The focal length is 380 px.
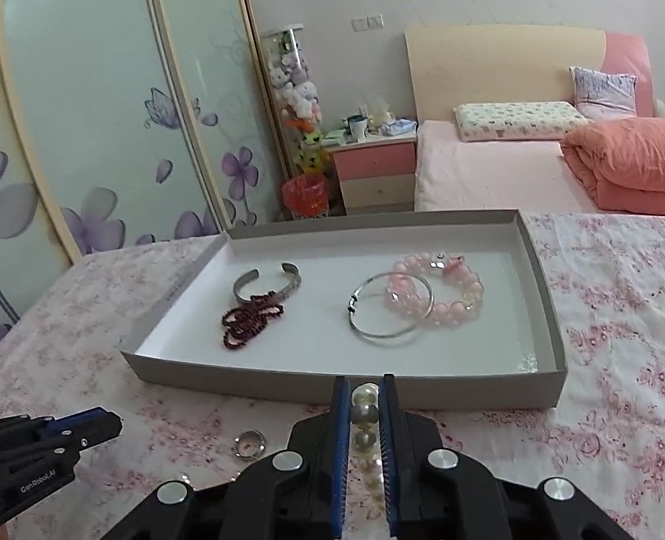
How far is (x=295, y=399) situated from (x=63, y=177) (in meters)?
1.112

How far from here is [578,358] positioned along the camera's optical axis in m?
0.209

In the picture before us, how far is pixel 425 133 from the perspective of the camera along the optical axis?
1818mm

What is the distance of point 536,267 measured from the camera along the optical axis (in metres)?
0.259

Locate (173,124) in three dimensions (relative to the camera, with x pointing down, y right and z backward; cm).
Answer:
(-61.9, -68.1, -141.3)

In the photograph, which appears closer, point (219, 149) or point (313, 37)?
point (219, 149)

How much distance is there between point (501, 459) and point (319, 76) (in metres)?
2.294

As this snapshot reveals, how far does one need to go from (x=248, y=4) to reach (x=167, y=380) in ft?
7.766

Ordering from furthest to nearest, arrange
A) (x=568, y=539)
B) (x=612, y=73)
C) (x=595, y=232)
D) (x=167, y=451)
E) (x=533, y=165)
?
(x=612, y=73)
(x=533, y=165)
(x=595, y=232)
(x=167, y=451)
(x=568, y=539)

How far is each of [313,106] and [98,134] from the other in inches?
50.61

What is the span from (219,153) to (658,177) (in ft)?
5.826

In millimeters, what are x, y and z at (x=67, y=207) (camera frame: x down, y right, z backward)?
(-202, -813, -933)

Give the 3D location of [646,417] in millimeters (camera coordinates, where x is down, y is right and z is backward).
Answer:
(86, 187, -153)

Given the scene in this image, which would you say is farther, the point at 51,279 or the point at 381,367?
the point at 51,279

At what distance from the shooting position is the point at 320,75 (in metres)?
2.060

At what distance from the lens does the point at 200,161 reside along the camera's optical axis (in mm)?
1570

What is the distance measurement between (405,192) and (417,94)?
0.579 meters

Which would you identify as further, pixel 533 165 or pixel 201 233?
pixel 201 233

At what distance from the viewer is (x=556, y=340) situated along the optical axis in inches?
7.58

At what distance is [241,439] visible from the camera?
0.732ft

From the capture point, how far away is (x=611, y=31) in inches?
55.20

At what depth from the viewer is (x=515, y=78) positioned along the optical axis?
1713 millimetres

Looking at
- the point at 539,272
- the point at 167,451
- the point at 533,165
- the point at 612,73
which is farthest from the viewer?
the point at 612,73
